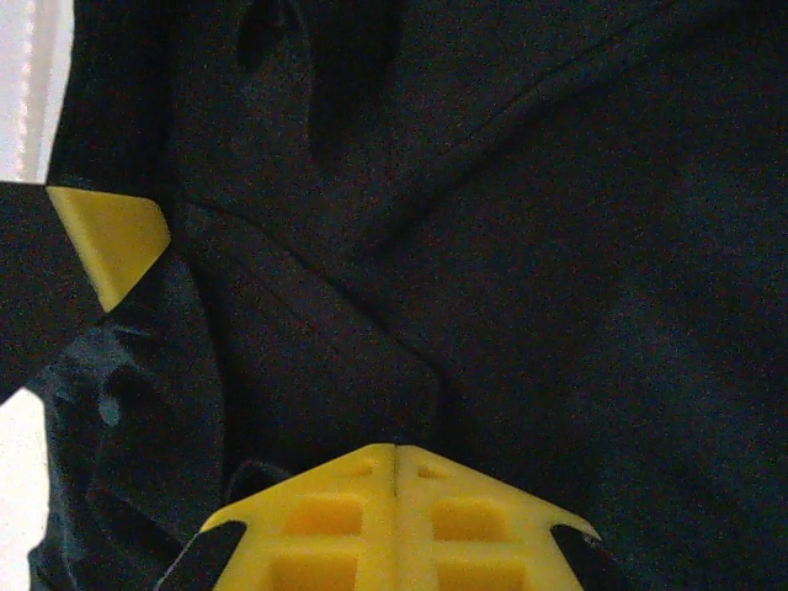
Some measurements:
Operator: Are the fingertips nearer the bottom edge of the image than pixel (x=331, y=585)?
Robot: No.
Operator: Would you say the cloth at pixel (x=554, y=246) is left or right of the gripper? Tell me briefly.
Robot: Right, I think.
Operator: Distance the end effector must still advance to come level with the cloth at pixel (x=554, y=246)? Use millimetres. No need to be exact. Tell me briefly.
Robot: 24 millimeters from the fingertips.
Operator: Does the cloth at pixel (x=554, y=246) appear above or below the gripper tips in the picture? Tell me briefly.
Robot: In the picture, the cloth at pixel (x=554, y=246) is above the gripper tips.
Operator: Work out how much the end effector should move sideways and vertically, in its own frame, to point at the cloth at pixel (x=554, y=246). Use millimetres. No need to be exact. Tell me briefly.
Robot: Shift 32 millimeters to the right and 37 millimeters up.
